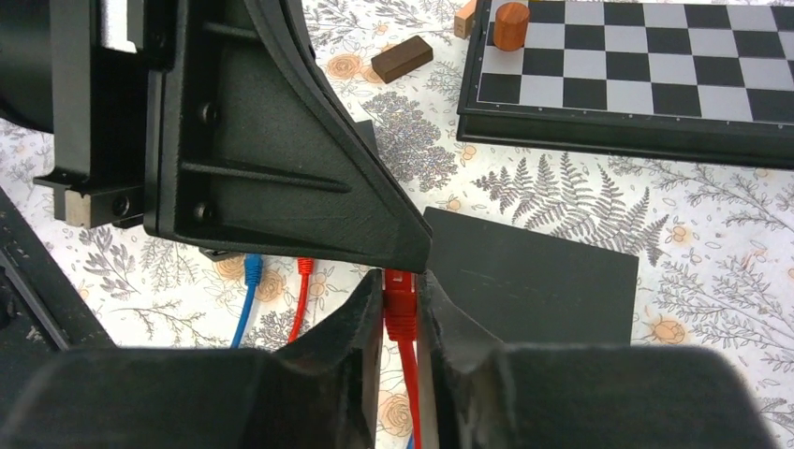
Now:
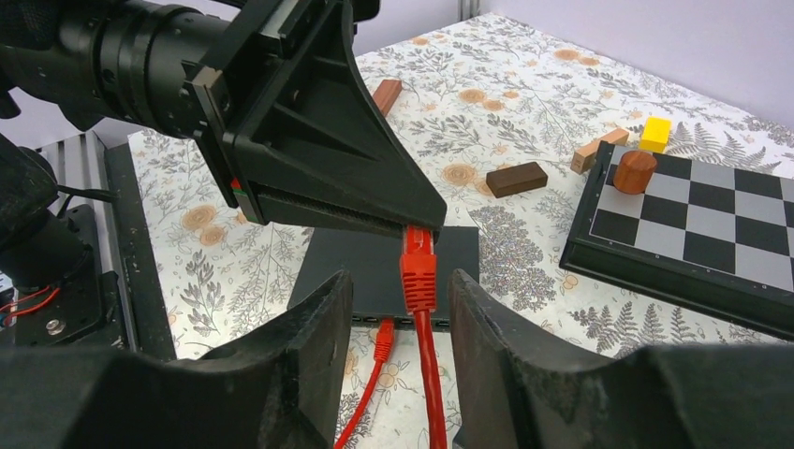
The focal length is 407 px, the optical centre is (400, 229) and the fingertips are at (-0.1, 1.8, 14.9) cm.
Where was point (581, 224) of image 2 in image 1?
[468, 92]
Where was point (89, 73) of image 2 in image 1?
out of view
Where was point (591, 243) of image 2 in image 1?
[479, 110]
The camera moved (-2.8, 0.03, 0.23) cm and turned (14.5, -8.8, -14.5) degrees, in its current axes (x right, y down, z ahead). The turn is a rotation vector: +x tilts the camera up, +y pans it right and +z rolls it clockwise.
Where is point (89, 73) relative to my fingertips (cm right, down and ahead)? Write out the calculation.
In image 1: out of view, so can't triangulate
Estimated depth ≈ 17.0 cm
Right of the camera ≈ -13.2 cm
Down from the camera ≈ -6.6 cm
Offset = (right, down, depth) − fingertips = (-13.2, -6.6, 17.0) − (-0.1, 1.8, 14.9) = (-13.1, -8.4, 2.1) cm
Between the fingers? no
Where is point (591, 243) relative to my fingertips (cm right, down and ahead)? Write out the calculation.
In image 1: (479, 110)
Lens distortion: small
Corrected for the turn = (479, 110) rotated by (-14.5, 8.8, 14.5) degrees = (557, 244)
Shift in x = 557 − 591 = -34 px
Pixels from centre = 557 − 400 = 157 px
Depth = (focal length × move right − pixels from centre × move ahead) ÷ shift = (407 × (-2.8) − 157 × 0.23) ÷ (-34) = (-1139.6 − 36.11) ÷ (-34) = -1175.71 ÷ (-34) = 34.6 cm
Right of the camera = (x − centre x) × depth ÷ focal length = (591 − 400) × 34.6 ÷ 407 = 16.2 cm
Down from the camera = (y − centre y) × depth ÷ focal length = (243 − 229) × 34.6 ÷ 407 = 1.2 cm
Offset = (right, down, depth) − fingertips = (16.2, 1.2, 34.6) − (-0.1, 1.8, 14.9) = (16.3, -0.6, 19.7) cm
Between the fingers? no
